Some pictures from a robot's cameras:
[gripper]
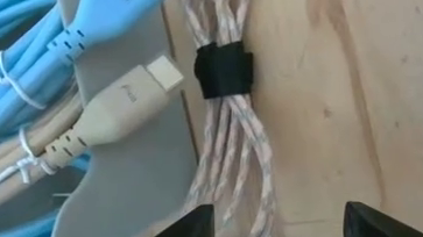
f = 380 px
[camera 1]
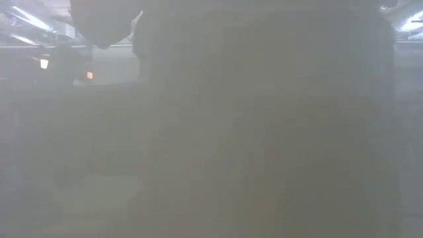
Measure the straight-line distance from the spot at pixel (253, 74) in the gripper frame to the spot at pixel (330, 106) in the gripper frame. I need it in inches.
1.5 inches.

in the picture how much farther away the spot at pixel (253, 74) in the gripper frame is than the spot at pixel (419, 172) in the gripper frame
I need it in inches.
1.7 inches.

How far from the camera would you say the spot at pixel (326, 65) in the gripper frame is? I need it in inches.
5.5 inches.

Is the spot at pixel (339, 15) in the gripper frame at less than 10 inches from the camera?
Yes.

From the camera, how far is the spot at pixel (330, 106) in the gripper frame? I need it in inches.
5.5 inches.

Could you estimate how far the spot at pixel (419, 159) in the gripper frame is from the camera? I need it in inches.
4.7 inches.

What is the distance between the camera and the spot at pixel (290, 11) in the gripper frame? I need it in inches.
5.9 inches.

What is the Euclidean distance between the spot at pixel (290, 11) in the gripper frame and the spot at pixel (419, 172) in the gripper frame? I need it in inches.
3.0 inches.

